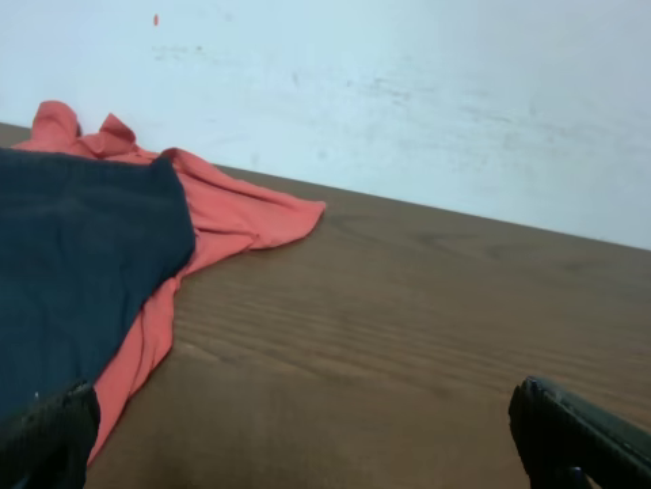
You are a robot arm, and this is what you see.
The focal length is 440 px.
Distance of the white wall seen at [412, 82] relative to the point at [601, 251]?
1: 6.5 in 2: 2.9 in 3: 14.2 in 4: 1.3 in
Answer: 3
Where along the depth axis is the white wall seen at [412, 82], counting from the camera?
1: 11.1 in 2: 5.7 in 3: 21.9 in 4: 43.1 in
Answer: 3
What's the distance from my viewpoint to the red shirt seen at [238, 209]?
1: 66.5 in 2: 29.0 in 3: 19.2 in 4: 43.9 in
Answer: 3
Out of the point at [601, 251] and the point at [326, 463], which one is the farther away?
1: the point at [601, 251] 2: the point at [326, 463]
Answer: 1
